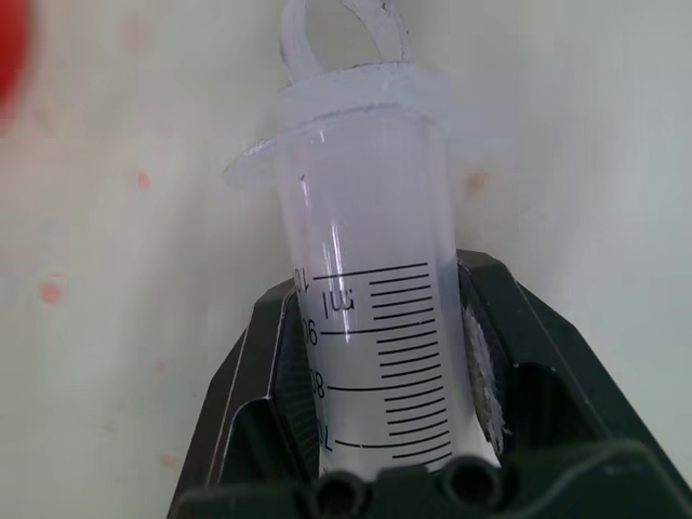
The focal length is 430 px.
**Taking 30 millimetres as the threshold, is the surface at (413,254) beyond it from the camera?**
yes

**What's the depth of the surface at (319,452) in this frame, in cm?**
8.2 centimetres, roughly.

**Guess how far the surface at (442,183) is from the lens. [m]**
It's about 0.083 metres away.

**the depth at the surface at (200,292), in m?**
Estimated at 0.107 metres.

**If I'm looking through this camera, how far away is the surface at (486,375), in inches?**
Approximately 2.9 inches.

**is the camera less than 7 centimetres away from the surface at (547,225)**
no

